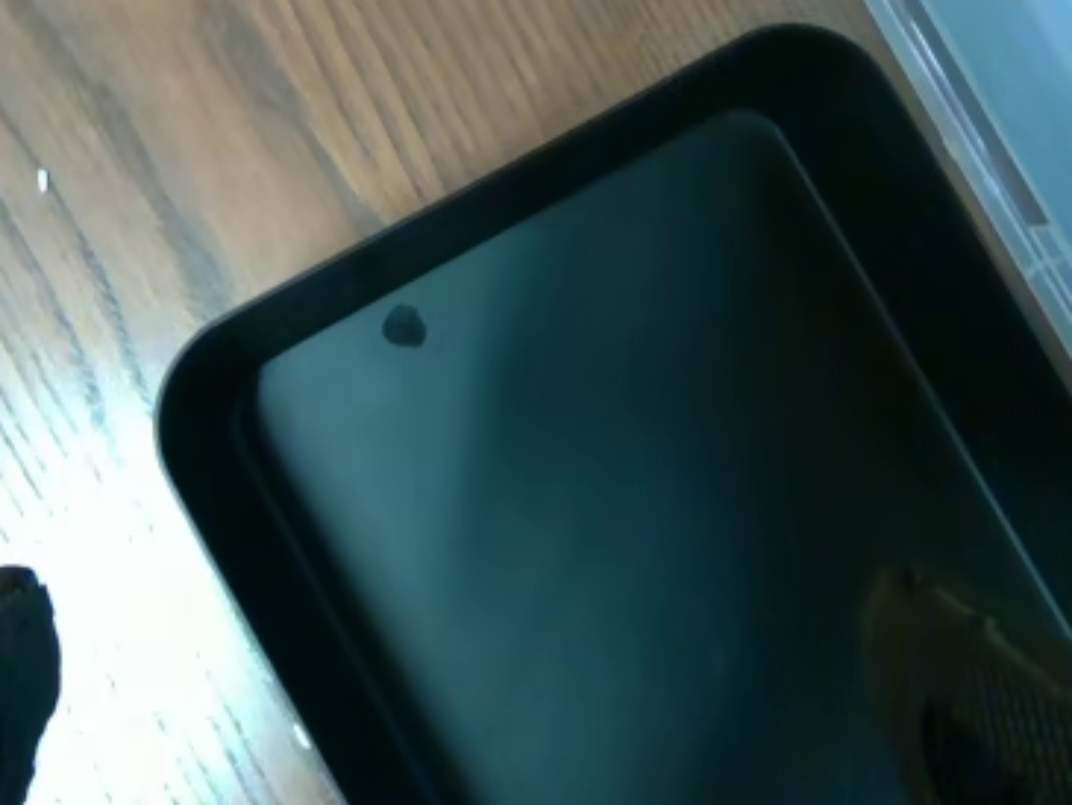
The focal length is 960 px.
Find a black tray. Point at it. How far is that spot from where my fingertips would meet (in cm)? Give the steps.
Where the fingertips would meet: pixel (442, 615), depth ≈ 9.5 cm
Black tray: pixel (568, 442), depth ≈ 24.9 cm
Forward = object depth - fingertip depth = 24.9 - 9.5 = 15.4 cm
Right of the fingertips ≈ 3.1 cm
Down from the fingertips ≈ 0.9 cm
Total distance = √(forward² + right² + down²) = √(15.4² + 3.1² + 0.9²) = 15.7 cm
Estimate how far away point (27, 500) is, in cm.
24.1
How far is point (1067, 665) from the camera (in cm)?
6.8
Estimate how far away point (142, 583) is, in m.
0.241
